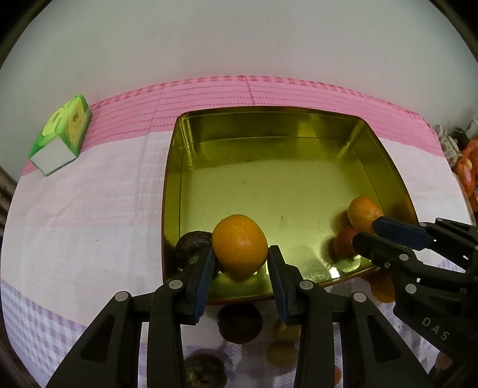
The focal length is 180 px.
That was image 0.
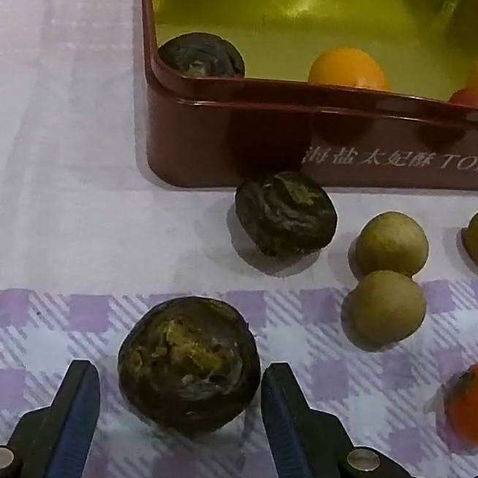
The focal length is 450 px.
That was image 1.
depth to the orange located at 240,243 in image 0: 10.6 cm.
